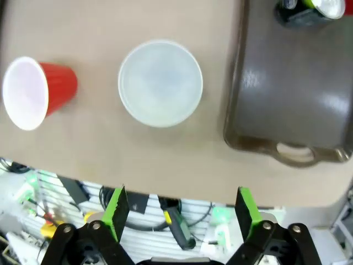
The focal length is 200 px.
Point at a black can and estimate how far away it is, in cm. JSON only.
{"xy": [308, 9], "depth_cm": 16.2}
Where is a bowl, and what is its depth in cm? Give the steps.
Position in the image: (160, 82)
Edge pixels: (160, 40), (160, 127)
Apparent span = 127 - 40 = 87 px
True span: about 11.8 cm
Distance from the camera = focal length * true span / apparent span = 200 * 11.8 / 87 = 27.1 cm
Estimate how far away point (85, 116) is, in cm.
32.7
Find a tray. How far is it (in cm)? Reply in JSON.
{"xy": [287, 94], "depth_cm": 28.9}
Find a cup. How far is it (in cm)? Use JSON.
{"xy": [36, 91], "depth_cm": 21.1}
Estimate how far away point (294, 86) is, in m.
0.28
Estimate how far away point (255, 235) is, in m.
0.09
